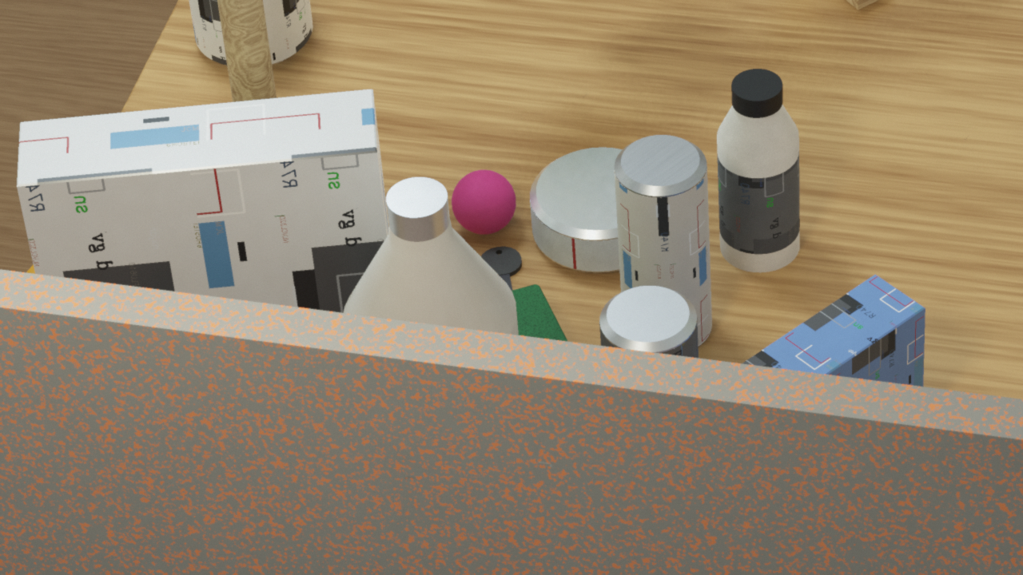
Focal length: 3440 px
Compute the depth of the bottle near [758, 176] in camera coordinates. 6.7 ft.
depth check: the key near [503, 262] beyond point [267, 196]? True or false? True.
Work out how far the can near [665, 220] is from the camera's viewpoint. 6.4 ft.
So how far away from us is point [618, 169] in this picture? 6.4 ft.
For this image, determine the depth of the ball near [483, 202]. 6.9 ft.
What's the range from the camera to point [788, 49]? 7.4 ft.
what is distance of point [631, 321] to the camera 6.1 ft.
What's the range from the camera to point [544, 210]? 6.9 ft.
